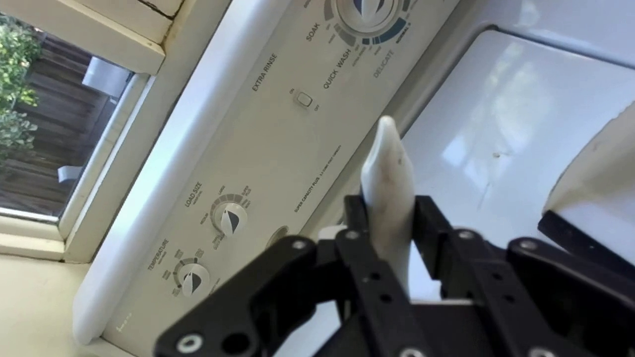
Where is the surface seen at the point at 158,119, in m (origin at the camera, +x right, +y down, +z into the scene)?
(-0.263, -0.098, 0.592)

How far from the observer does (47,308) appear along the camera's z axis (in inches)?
22.01

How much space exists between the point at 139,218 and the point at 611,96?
0.476m

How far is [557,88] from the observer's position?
31.5 centimetres

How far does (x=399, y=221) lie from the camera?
0.520 ft

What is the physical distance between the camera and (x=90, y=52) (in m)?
0.513

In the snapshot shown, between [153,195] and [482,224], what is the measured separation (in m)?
0.349

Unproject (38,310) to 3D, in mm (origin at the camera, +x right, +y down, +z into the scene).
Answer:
(-424, 196, 548)

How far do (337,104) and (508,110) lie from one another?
0.170 metres

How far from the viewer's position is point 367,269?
0.099 metres

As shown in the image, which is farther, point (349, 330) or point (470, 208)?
point (470, 208)

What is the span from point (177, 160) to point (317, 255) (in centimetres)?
32.8

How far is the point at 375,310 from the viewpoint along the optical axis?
0.273 feet

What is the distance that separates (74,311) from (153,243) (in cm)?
16.6

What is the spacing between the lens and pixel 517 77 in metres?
0.343

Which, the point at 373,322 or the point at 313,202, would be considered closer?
the point at 373,322

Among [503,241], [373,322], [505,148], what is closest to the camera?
[373,322]

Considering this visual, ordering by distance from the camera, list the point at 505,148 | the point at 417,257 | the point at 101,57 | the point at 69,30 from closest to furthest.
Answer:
1. the point at 505,148
2. the point at 417,257
3. the point at 69,30
4. the point at 101,57

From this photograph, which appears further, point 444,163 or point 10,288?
point 10,288

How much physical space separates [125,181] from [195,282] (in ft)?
0.920

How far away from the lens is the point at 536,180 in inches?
11.75

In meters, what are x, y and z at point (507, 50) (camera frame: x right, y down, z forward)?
(0.185, -0.128, 0.361)

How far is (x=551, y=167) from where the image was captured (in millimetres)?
295
